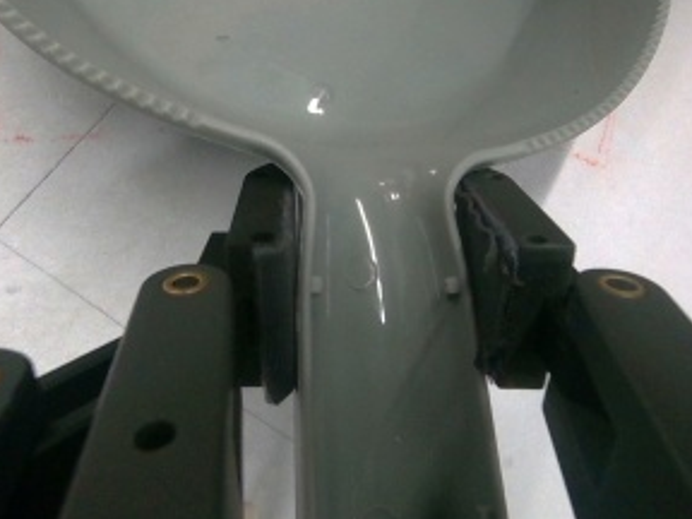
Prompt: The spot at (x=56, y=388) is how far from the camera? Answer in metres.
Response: 0.069 metres

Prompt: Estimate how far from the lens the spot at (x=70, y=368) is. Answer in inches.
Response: 2.8 inches

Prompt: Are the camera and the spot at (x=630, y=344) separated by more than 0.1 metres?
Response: no

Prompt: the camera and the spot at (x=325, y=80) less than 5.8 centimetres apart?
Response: no

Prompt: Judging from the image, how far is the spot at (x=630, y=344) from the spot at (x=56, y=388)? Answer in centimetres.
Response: 7.5 centimetres

